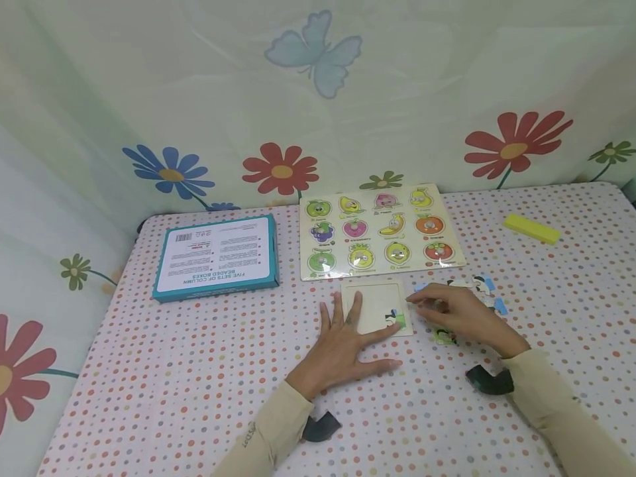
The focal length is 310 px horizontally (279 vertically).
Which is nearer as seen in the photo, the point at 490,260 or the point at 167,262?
the point at 490,260

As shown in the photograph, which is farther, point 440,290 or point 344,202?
point 344,202

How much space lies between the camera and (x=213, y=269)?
58.8 cm

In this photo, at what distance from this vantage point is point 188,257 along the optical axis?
0.615 m

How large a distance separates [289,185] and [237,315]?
0.998 feet

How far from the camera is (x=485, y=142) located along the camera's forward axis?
0.553 m

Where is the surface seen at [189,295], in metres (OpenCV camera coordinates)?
(-0.233, 0.116, 0.580)

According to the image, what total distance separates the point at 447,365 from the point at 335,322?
180mm

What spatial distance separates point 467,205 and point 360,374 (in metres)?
0.422

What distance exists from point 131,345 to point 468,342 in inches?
22.16

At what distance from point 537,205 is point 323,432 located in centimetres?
58.8

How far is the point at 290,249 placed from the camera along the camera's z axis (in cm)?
63.4

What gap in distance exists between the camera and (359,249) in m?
0.601

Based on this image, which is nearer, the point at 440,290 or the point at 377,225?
the point at 440,290

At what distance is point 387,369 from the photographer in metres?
0.452

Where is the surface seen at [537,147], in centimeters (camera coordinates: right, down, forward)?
(38.7, -17.7, 54.4)

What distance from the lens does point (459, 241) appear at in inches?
22.88

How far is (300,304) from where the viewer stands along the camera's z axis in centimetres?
55.9

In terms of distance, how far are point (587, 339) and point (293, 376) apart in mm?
436

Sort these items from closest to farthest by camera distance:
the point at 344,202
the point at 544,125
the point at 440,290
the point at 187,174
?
the point at 440,290 < the point at 544,125 < the point at 187,174 < the point at 344,202

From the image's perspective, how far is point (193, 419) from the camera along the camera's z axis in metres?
0.473

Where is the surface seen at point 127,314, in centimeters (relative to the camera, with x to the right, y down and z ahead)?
(-35.5, 15.8, 59.7)

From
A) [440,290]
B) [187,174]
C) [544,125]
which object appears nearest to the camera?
[440,290]
